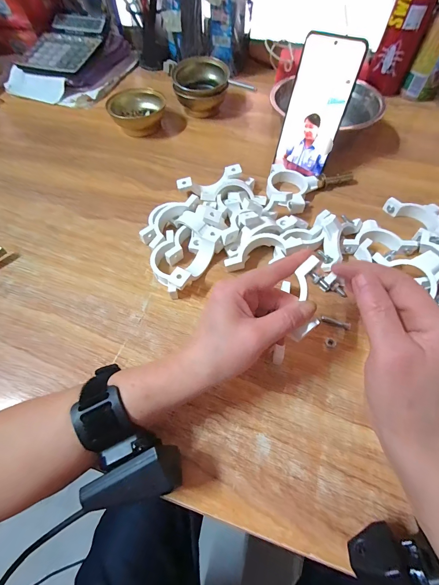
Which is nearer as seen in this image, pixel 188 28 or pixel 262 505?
pixel 262 505

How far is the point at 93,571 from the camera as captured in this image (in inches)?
15.58

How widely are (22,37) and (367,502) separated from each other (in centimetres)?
96.0

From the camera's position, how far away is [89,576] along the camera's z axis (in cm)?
39.4

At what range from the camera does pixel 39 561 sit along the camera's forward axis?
2.827 ft

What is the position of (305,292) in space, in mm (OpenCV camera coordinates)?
(67, 0, 222)

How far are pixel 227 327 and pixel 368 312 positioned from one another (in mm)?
91

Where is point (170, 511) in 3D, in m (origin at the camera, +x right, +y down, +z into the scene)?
(-0.074, 0.329, 0.430)

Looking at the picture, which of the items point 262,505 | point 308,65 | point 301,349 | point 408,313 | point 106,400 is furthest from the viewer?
point 308,65

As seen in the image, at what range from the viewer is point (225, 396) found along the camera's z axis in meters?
0.267

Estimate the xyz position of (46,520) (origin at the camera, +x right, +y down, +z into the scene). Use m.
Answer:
(-0.537, 0.709, 0.889)

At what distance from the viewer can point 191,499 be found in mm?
228

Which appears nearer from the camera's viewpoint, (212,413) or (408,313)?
(408,313)

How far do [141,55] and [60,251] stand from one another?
21.74 inches

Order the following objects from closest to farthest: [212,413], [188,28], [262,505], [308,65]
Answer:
[262,505], [212,413], [308,65], [188,28]

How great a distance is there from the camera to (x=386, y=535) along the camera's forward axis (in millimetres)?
186

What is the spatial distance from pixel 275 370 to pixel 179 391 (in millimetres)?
113

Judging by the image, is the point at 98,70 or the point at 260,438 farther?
the point at 98,70

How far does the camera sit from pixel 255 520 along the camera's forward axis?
220 mm

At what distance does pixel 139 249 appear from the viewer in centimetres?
36.4

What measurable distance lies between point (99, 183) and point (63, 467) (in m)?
0.369

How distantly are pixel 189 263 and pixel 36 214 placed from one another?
24.0 cm

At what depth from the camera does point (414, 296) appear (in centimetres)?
17.8
